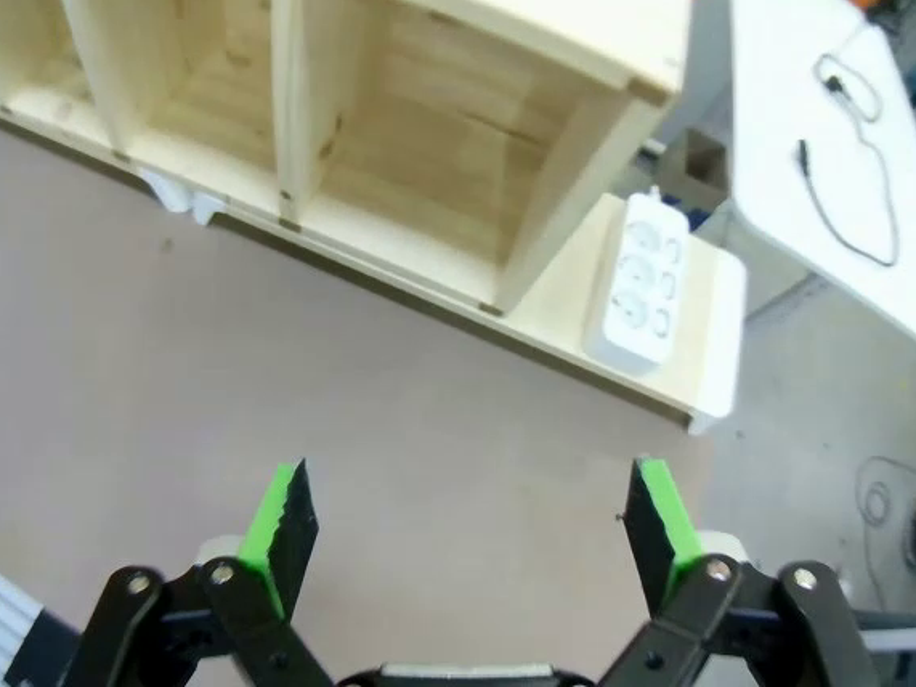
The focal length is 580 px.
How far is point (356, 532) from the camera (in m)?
0.46
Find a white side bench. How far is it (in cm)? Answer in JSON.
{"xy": [778, 45], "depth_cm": 101.1}
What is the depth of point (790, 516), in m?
1.62
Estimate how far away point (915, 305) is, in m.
0.80
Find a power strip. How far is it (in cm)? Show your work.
Pixel: (637, 272)
Opposite edges: (599, 271), (684, 291)
Apparent size = √((684 − 599)² + (291 − 271)²) = 87 px
True size ≈ 8.4 cm
Distance from the camera = focal length × true size ÷ apparent size = 580 × 8.4 ÷ 87 = 56.0 cm
